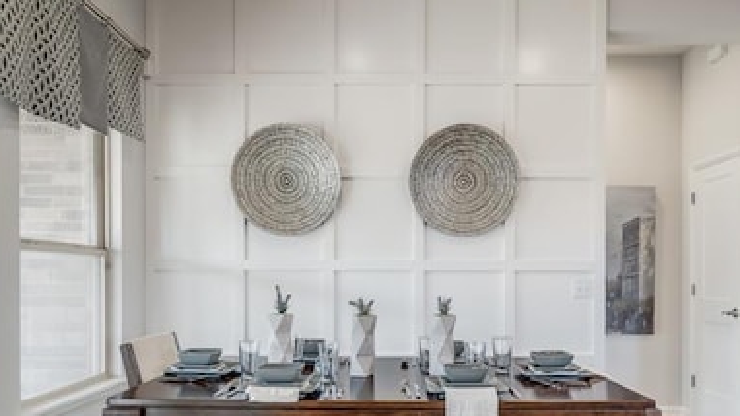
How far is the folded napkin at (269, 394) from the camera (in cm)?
191.6
